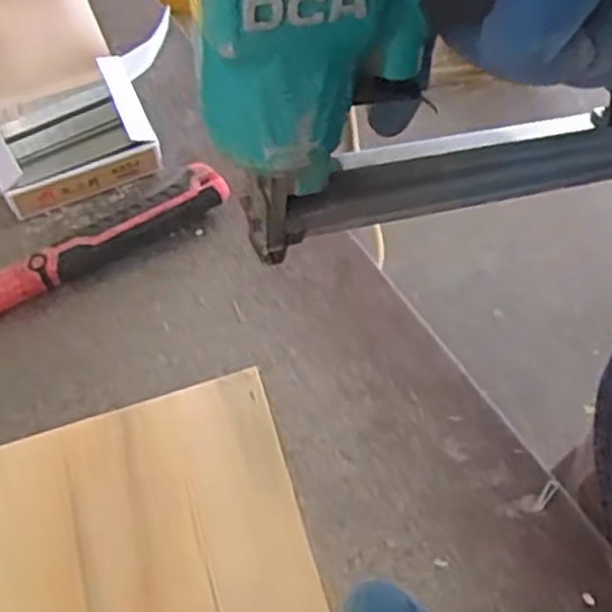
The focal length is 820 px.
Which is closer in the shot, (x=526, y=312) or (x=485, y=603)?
(x=485, y=603)

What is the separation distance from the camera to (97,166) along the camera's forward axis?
64.2 centimetres

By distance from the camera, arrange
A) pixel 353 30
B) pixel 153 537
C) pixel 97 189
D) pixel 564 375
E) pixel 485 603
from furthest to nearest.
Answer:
pixel 564 375, pixel 97 189, pixel 485 603, pixel 153 537, pixel 353 30

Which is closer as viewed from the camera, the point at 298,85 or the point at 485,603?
the point at 298,85

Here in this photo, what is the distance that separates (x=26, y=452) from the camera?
0.342 meters

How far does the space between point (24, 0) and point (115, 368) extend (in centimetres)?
40.8

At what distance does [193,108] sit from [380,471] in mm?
365

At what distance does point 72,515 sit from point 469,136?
219 mm

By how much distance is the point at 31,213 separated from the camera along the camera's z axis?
646 millimetres

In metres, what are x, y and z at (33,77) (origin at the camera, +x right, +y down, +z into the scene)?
(-0.252, -0.210, 0.737)

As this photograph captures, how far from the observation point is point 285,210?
0.313 m

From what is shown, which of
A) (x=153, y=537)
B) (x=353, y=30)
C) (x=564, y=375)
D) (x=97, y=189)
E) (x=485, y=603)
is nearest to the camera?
(x=353, y=30)

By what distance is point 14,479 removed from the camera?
13.21 inches

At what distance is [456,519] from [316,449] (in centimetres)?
9.5

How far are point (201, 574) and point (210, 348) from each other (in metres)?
0.273

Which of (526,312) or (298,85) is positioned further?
(526,312)

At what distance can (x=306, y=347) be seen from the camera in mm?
581

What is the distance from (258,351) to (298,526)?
265mm

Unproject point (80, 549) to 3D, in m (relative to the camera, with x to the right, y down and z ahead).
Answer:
(-0.084, 0.090, 0.317)

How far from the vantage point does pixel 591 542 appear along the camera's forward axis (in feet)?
1.649

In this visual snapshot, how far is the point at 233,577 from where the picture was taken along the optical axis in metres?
0.310

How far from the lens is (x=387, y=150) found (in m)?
0.332

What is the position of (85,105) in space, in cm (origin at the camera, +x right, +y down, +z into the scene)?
(-18.8, -17.1, 68.5)
